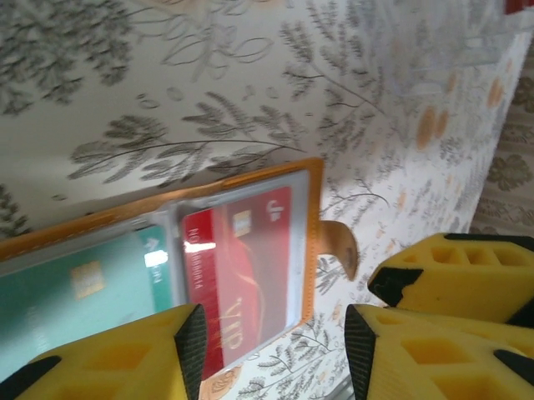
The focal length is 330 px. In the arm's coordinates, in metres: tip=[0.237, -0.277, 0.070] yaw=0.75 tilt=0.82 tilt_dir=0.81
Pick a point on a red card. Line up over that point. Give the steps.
Red card: pixel (236, 242)
Spot straight below the gripper: (187, 260)
Offset right in the image ≈ 0.023 m
Offset up in the image ≈ -0.002 m
Image right, in the arm's axes = (cos(yaw), sin(yaw)) = (cos(0.75), sin(0.75)) = (0.732, 0.682)
Image up, in the arm's axes = (-sin(yaw), cos(yaw)) = (-0.682, 0.732)
Move = offset right * image right + offset up * image up = 0.023 * (0.732, 0.682) + (-0.002) * (-0.682, 0.732) = (0.018, 0.014) m
New position = tip + move = (0.237, -0.277) + (0.018, 0.014) = (0.255, -0.263) m
Length of the move = sqrt(0.018^2 + 0.014^2) = 0.023 m
Lined up to begin with (within 0.02 m)? 0.023 >= 0.02, so no
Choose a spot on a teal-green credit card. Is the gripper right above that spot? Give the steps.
Teal-green credit card: pixel (62, 300)
Spot straight below the gripper: (187, 260)
Offset right in the image ≈ -0.041 m
Offset up in the image ≈ 0.004 m
Image right, in the arm's axes = (cos(yaw), sin(yaw)) = (cos(0.75), sin(0.75)) = (0.732, 0.682)
Image up, in the arm's axes = (-sin(yaw), cos(yaw)) = (-0.682, 0.732)
Move = offset right * image right + offset up * image up = -0.041 * (0.732, 0.682) + 0.004 * (-0.682, 0.732) = (-0.033, -0.025) m
New position = tip + move = (0.237, -0.277) + (-0.033, -0.025) = (0.204, -0.302) m
Length of the move = sqrt((-0.033)^2 + (-0.025)^2) = 0.041 m
Lined up (within 0.02 m)? 0.041 >= 0.02, so no
